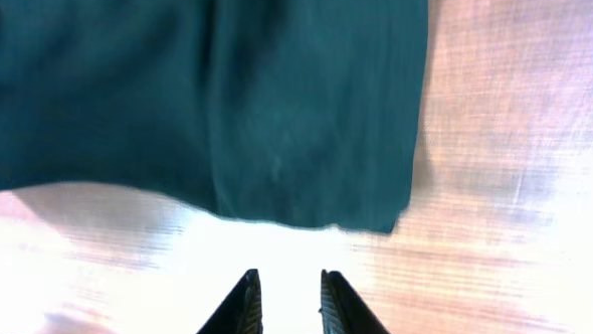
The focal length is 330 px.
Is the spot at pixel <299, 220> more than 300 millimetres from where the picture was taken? No
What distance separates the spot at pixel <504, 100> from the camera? Approximately 125 millimetres
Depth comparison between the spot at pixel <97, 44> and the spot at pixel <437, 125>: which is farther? The spot at pixel <97, 44>
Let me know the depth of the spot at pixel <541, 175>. Approximately 131 millimetres
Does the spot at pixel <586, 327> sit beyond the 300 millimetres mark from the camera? No
